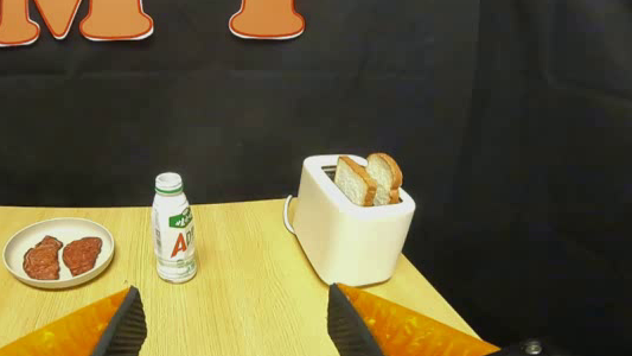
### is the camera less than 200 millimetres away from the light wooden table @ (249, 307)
No

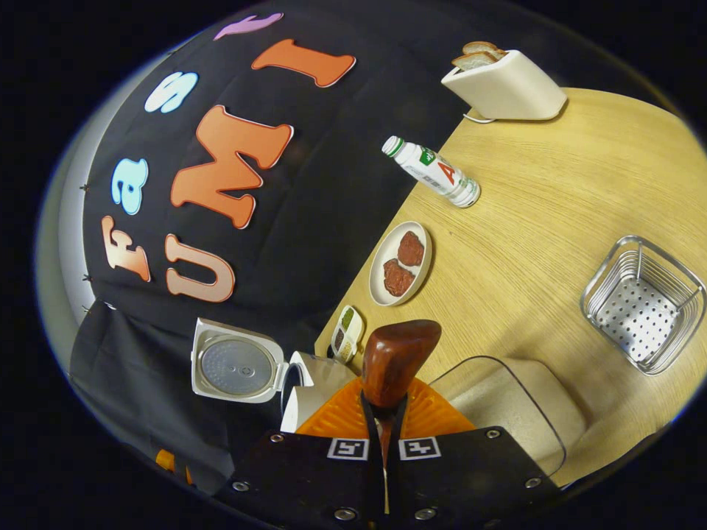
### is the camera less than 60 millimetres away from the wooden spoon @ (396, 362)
No

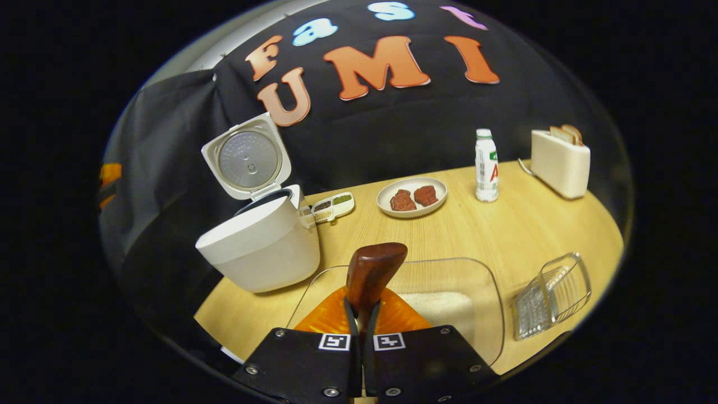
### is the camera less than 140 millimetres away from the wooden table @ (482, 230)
No

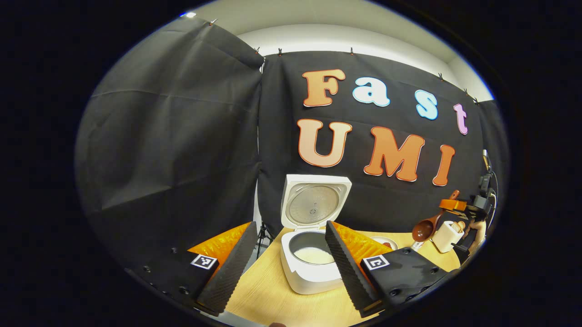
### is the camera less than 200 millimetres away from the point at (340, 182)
No

